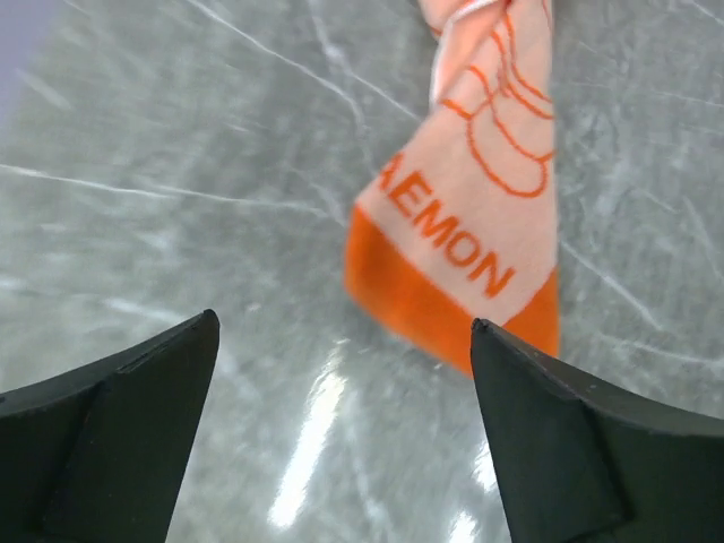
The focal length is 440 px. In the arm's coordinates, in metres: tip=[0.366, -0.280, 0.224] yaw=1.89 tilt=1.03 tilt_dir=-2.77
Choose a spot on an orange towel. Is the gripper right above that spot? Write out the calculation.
Orange towel: at (450, 246)
Spot straight below the gripper: (378, 335)
Gap right in the picture ≈ 0.054 m
Gap up in the picture ≈ 0.063 m
Picture right, in the arm's axes = (cos(yaw), sin(yaw)) = (cos(1.89), sin(1.89)) = (-0.314, 0.949)
Picture up, in the arm's axes = (-sin(yaw), cos(yaw)) = (-0.949, -0.314)
Move = gap right × picture right + gap up × picture up = 0.054 × (-0.314, 0.949) + 0.063 × (-0.949, -0.314) = (-0.077, 0.031) m
Target = tip + move = (0.366, -0.280) + (-0.077, 0.031) = (0.289, -0.249) m
Distance to move = √((-0.077)² + 0.031²) = 0.083 m
Lined up (within 0.02 m)? 0.083 ≥ 0.02, so no
